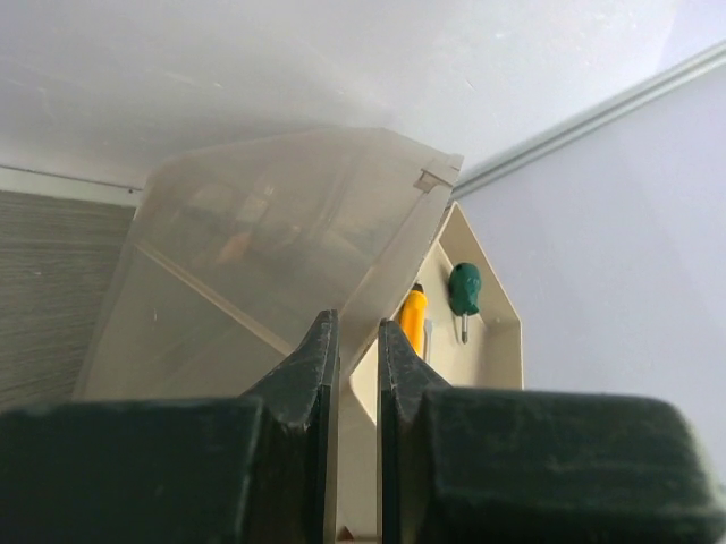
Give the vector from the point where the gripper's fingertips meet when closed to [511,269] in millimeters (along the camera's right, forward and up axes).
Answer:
(293, 725, 27)

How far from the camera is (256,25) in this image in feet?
1.094

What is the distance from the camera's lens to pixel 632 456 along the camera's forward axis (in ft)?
0.106

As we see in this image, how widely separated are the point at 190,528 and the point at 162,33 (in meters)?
0.362

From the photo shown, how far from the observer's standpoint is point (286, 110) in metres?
0.460

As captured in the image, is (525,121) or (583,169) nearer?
(525,121)

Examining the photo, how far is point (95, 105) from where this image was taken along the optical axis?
351 millimetres

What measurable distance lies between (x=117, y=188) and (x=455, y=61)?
38.7 centimetres

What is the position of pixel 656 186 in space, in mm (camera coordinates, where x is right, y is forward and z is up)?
(508, 764, 152)

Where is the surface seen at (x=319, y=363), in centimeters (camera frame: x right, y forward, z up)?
(-1.0, 10.0, -2.0)

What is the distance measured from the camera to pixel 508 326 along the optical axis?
1.731ft

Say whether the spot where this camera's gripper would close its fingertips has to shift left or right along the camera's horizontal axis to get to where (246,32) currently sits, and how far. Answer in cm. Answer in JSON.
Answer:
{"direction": "left", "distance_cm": 8.7}

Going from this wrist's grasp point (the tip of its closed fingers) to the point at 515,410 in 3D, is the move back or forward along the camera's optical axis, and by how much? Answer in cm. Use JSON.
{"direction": "back", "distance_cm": 11.5}

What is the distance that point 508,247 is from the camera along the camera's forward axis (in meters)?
0.877

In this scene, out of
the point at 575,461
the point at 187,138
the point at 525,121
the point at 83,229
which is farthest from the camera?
the point at 525,121

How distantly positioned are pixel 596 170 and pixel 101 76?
785mm

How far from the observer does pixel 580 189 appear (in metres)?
0.818

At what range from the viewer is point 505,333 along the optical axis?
520 millimetres

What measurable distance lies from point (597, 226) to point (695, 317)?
0.719 ft

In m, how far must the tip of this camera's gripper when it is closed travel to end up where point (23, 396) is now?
0.287

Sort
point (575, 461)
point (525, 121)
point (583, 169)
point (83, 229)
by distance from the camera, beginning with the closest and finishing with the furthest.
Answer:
1. point (575, 461)
2. point (83, 229)
3. point (525, 121)
4. point (583, 169)

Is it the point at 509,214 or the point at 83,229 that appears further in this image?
the point at 509,214

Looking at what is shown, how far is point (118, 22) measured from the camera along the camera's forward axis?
0.289 metres

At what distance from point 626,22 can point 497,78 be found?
171 millimetres

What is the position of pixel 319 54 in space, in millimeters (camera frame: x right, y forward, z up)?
(-39, 394, 195)

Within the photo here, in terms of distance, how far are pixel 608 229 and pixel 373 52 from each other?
23.23 inches

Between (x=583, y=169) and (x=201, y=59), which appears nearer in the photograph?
(x=201, y=59)
